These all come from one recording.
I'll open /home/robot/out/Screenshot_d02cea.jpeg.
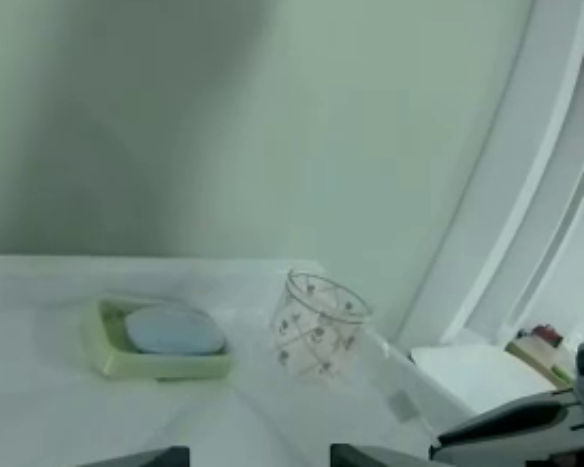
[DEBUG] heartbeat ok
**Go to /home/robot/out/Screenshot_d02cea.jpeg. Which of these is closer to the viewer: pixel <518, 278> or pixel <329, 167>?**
pixel <329, 167>

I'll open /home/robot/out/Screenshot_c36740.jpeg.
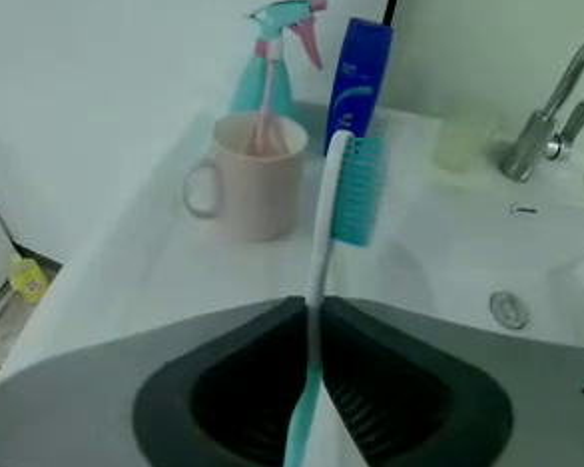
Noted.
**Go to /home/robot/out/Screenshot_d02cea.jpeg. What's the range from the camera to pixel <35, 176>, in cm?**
30.6 cm

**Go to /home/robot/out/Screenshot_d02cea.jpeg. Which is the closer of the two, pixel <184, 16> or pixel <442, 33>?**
pixel <184, 16>

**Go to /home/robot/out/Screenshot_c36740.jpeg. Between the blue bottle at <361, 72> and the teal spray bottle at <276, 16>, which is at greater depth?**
the blue bottle

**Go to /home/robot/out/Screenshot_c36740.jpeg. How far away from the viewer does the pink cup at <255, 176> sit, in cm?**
22.4 cm

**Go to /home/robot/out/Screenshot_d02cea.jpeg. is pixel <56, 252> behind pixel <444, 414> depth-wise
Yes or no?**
yes

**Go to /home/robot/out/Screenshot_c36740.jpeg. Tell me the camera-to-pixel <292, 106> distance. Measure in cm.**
33.4 cm

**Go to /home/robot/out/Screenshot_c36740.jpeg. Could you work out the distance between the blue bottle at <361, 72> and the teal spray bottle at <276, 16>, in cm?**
11.2 cm

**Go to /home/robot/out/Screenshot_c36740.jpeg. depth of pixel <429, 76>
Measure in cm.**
48.6 cm

